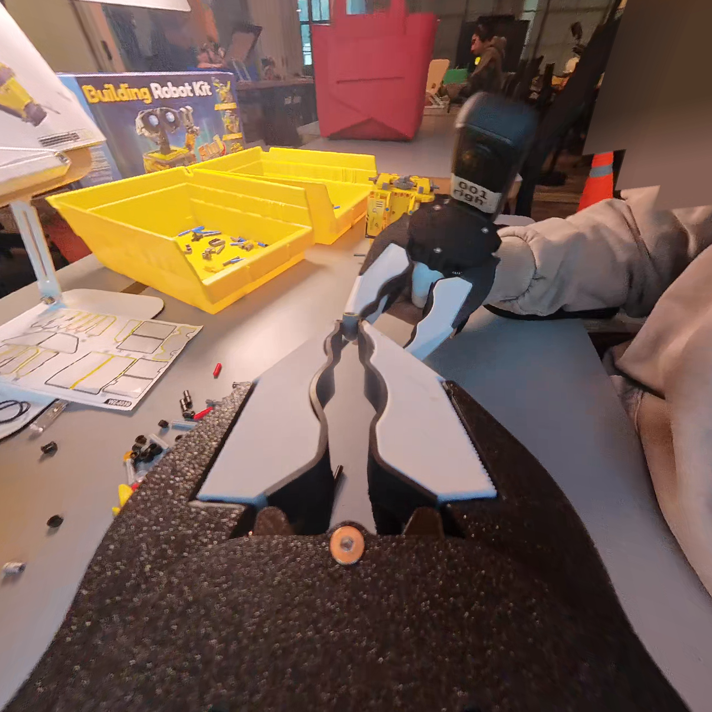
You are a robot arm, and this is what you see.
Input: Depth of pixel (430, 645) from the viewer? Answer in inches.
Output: 1.6 in.
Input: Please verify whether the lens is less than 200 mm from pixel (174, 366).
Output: No.
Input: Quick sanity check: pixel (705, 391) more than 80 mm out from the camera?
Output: Yes.
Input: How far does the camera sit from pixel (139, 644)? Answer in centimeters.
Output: 4.1 cm.
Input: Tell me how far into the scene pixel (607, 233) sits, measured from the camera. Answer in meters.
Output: 0.311 m.
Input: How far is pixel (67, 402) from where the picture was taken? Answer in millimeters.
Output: 279 mm.
